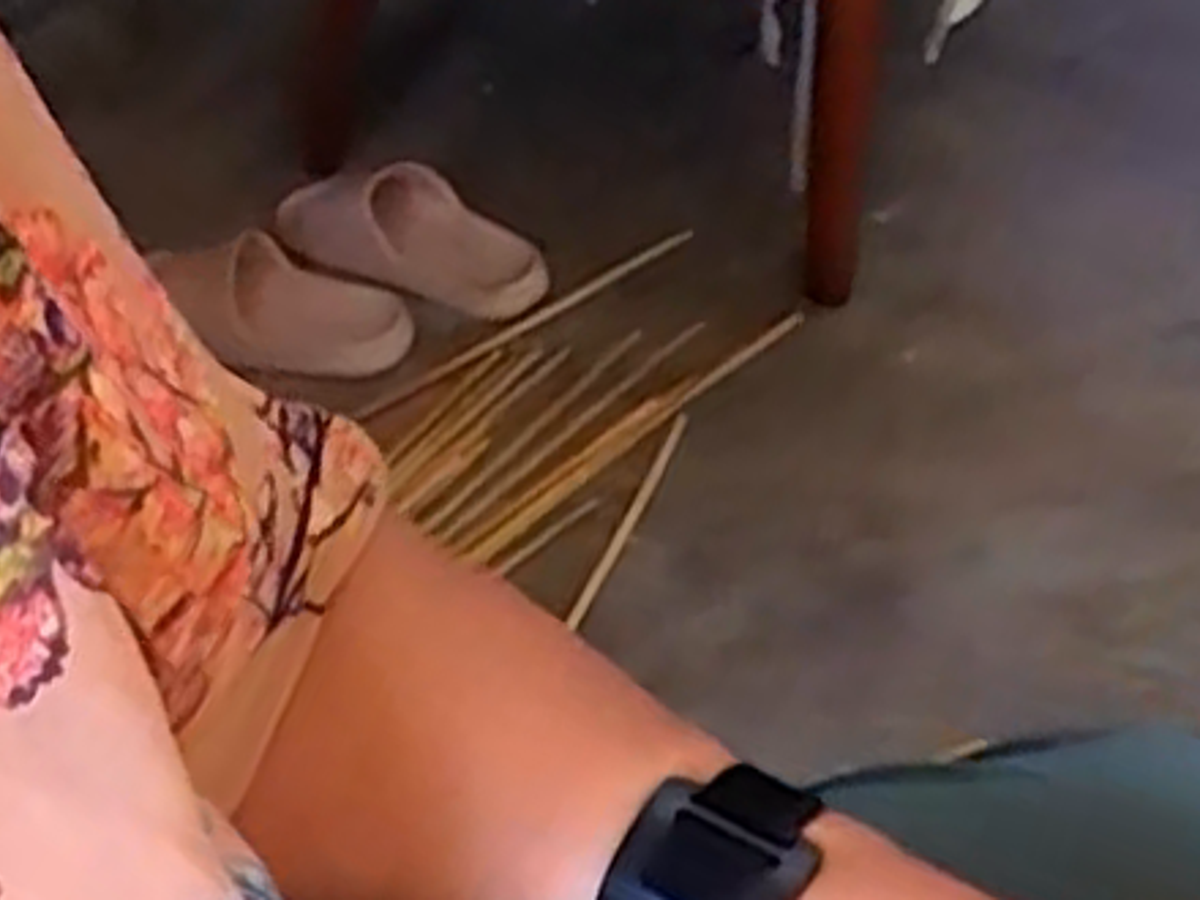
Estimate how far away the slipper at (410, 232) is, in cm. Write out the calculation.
Opposite edges: (282, 199), (550, 283)
Physical size across the view ≈ 23.0 cm
Apparent size = √((550 - 282)² + (283 - 199)²) = 281 px
Focal length ≈ 1650 px
Distance from the camera = focal length × physical size / apparent size = 1650 × 23.0 / 281 = 135.1 cm
